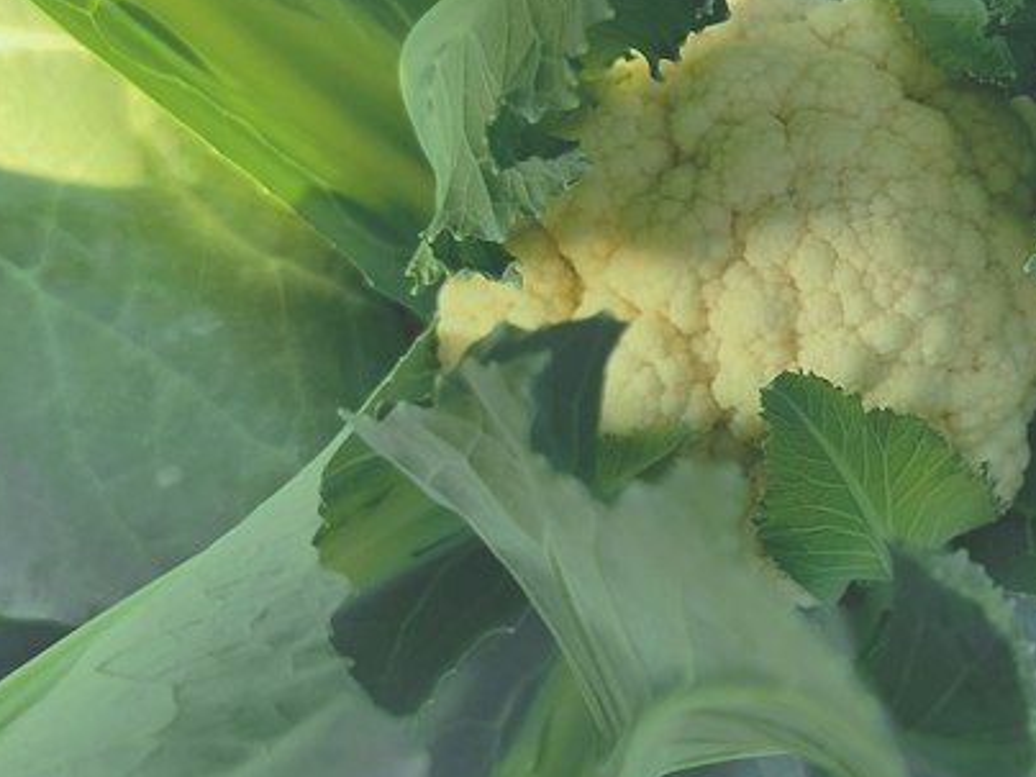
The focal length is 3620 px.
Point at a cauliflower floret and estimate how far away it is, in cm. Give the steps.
Position in the image: (801, 229)
Edge pixels: (452, 278), (1027, 242)
Apparent size = √((1027 - 452)² + (278 - 242)²) = 576 px
True size ≈ 8.6 cm
Distance from the camera = focal length · true size / apparent size = 3620 · 8.6 / 576 = 54.0 cm
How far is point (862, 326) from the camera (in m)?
0.530
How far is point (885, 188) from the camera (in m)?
0.539
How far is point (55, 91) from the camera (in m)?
0.610
